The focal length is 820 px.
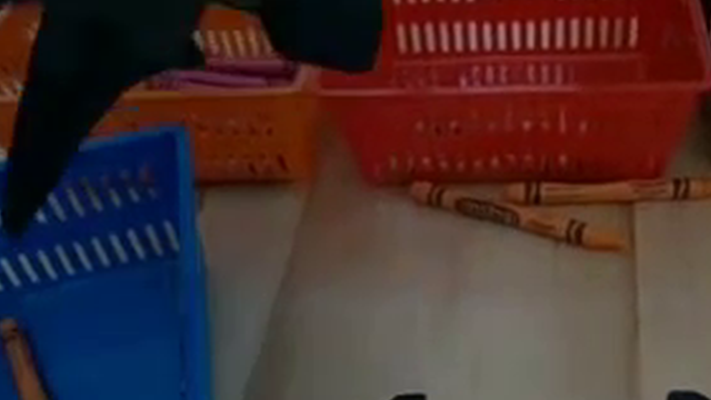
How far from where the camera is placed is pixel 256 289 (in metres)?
0.329

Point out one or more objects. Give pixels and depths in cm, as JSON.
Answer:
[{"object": "red basket", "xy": [527, 31], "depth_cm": 39.8}]

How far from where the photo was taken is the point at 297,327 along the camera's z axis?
1.020ft

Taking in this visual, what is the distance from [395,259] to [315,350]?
5.1cm

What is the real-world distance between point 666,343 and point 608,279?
0.035 metres

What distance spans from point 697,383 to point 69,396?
222 millimetres

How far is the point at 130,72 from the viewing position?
0.741ft

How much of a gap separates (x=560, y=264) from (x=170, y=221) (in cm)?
15.3

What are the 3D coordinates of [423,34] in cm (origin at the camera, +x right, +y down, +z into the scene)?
(3.4, -8.0, 40.8)

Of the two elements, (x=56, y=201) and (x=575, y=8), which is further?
(x=575, y=8)

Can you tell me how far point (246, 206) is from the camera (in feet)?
1.198

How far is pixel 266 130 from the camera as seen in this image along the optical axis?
34.3 cm

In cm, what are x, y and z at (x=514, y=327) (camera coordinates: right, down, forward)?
(5.8, 4.6, 29.3)

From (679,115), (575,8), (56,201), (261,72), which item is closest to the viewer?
(679,115)

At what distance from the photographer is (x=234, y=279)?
1.099 ft

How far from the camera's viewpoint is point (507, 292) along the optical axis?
0.305 m

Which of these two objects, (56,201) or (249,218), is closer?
(56,201)

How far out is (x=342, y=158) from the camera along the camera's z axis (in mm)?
377
